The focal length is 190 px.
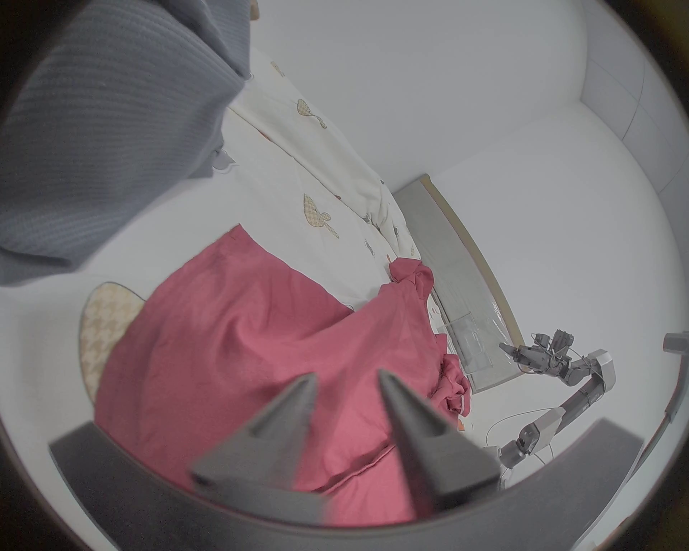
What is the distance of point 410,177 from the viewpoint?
4.098 ft

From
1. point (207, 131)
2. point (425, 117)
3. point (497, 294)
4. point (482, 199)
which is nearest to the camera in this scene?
point (207, 131)

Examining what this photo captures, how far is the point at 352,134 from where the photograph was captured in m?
0.785

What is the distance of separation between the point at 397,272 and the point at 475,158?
1.507 metres

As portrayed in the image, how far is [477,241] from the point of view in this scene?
1.092 metres

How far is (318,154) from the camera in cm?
34.9

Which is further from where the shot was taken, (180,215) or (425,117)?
(425,117)

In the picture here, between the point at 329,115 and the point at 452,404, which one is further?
the point at 329,115

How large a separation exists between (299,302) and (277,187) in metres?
0.160

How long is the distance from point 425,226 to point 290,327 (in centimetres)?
129.3

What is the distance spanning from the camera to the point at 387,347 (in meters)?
0.217

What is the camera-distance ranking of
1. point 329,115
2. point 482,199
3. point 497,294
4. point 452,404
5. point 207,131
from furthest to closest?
point 482,199 → point 497,294 → point 329,115 → point 452,404 → point 207,131

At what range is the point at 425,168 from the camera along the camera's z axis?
47.09 inches

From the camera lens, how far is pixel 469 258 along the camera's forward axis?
1029mm

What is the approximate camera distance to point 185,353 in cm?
6.2

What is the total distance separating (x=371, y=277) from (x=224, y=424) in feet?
0.972

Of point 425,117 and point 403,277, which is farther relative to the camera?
point 425,117

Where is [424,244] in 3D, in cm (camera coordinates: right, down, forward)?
(54.3, -21.6, 118.8)

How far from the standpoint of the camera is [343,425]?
0.358 feet

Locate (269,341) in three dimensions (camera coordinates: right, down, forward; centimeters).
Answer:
(-4.3, 3.8, 10.0)

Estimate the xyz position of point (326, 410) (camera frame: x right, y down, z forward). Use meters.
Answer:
(-0.012, 0.090, 0.107)

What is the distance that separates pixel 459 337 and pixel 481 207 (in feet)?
3.425

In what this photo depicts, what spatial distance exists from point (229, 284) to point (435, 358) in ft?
1.543
